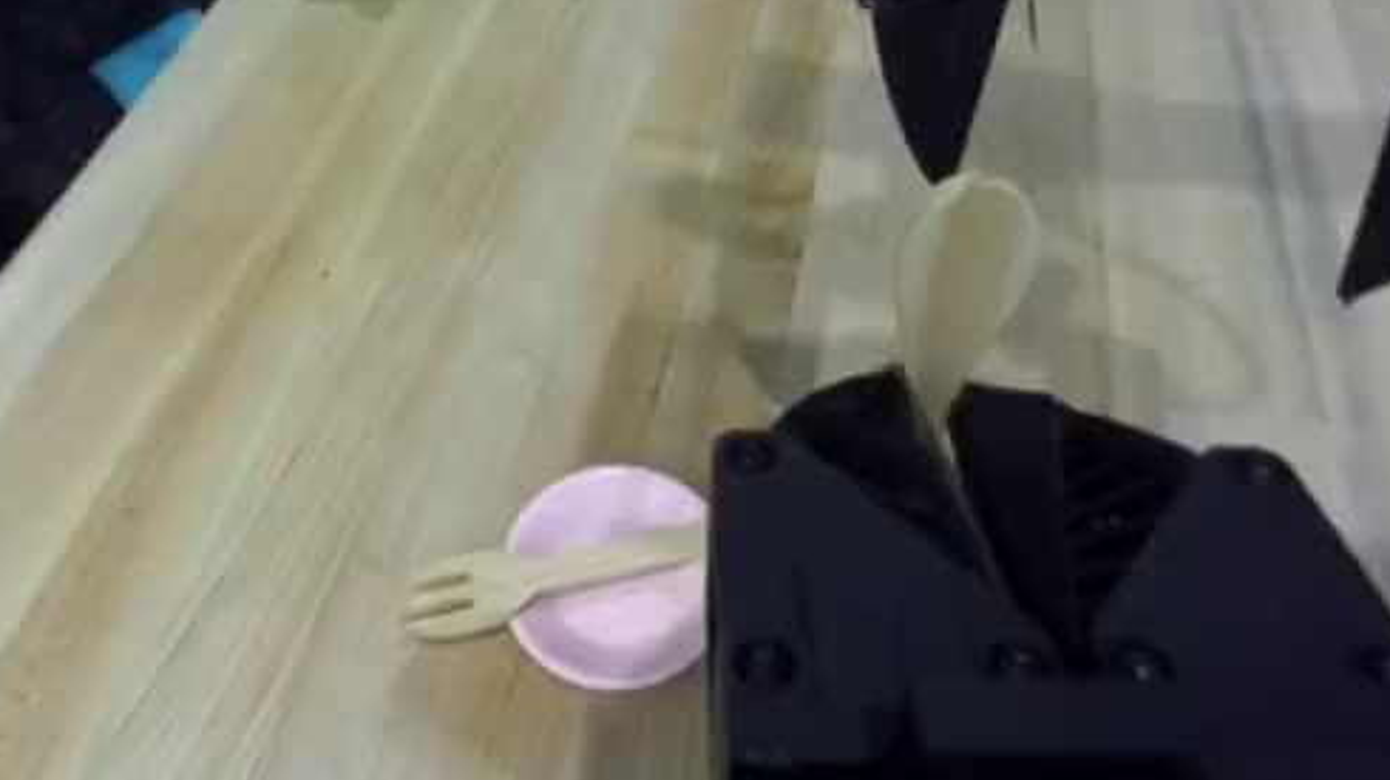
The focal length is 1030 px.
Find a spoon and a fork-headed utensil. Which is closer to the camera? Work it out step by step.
Spoon: pixel (957, 293), depth ≈ 19.7 cm
Fork-headed utensil: pixel (548, 571), depth ≈ 34.2 cm
Depths: 19.7 < 34.2
Closer: spoon
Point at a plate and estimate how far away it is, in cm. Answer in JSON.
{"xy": [616, 616], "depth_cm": 34.8}
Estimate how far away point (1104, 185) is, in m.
0.502
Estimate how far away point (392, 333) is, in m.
0.414
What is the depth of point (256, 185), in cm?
45.4
